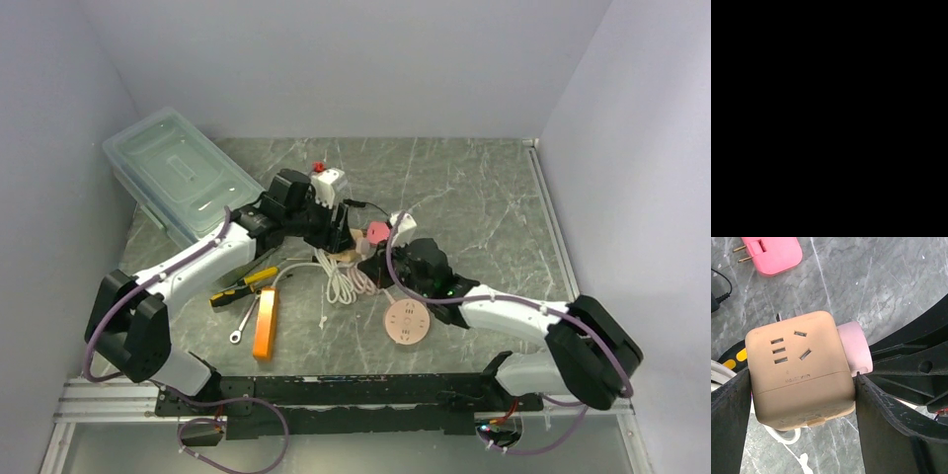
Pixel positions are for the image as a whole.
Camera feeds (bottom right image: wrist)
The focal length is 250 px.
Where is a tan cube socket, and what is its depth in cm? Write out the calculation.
Position in the image: (797, 358)
Edge pixels: (784, 320), (811, 426)
Size in the image = √((811 − 784)² + (426 − 320)²) = 109 px
Physical size ≈ 6.2 cm
Distance = focal length × physical size / size in the image = 250 × 6.2 / 109 = 14.2 cm
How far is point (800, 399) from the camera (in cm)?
12.2
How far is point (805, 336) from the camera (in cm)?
13.6
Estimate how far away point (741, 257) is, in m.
0.278
